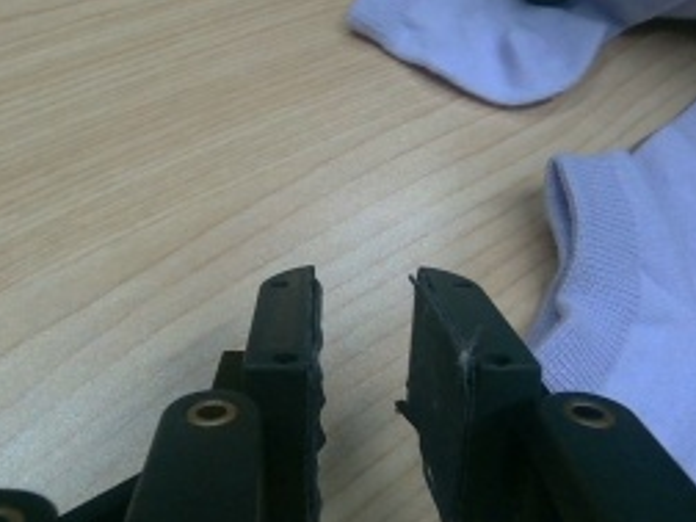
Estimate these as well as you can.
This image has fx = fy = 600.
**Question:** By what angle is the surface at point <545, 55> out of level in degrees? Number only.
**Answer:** 4

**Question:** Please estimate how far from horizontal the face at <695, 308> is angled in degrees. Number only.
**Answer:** 9

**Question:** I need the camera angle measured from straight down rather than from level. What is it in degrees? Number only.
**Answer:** 33

